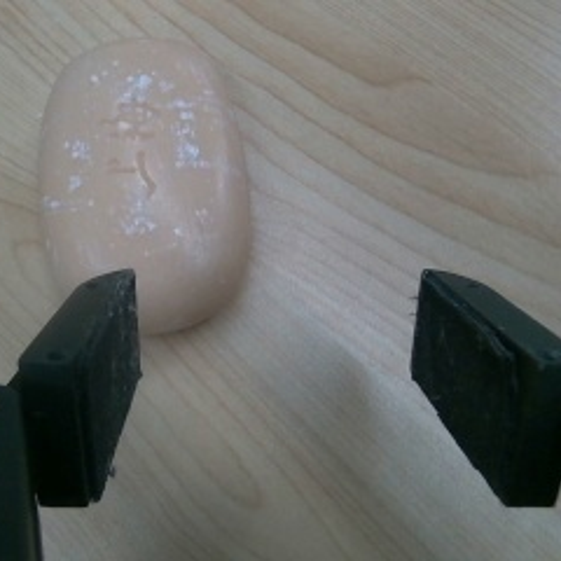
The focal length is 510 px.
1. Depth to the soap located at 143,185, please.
around 12.9 centimetres
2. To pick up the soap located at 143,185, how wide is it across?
around 5.4 centimetres
